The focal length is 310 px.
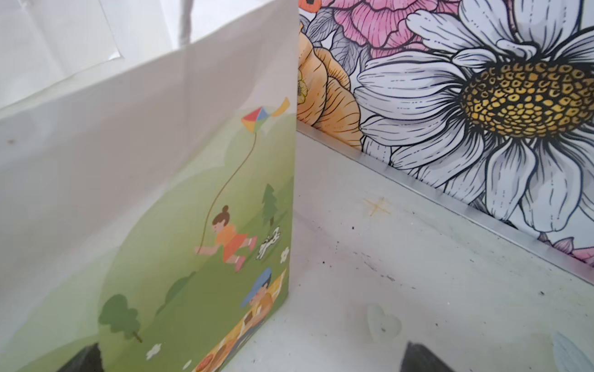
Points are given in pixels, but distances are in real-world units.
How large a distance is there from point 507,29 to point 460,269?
0.222 metres

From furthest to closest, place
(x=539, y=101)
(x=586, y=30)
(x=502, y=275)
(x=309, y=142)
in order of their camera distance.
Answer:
1. (x=309, y=142)
2. (x=502, y=275)
3. (x=539, y=101)
4. (x=586, y=30)

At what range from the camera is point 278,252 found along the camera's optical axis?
0.773 ft

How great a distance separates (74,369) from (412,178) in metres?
0.444

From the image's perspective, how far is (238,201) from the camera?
0.157 metres

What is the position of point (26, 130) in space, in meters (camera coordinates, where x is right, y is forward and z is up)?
(-0.062, 0.061, 0.012)

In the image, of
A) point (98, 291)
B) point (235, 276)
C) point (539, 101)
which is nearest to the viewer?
point (98, 291)

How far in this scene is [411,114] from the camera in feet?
1.353

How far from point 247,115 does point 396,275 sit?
274 millimetres

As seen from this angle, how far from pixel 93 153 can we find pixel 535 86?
0.380 m

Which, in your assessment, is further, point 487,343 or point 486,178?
point 486,178

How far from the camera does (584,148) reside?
0.334m

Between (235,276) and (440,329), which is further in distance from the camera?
(440,329)

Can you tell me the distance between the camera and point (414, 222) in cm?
39.2

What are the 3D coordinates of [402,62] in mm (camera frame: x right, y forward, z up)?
(119, 382, 134)

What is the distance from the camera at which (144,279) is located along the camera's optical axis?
123 millimetres

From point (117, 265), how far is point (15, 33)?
0.137 meters

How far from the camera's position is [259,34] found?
0.360ft

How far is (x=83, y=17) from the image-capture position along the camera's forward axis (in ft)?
0.534

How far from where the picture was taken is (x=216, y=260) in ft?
0.539

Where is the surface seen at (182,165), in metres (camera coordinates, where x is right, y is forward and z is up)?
(-0.045, 0.112, 0.007)

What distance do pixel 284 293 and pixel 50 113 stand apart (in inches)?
10.34

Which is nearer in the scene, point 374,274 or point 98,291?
point 98,291
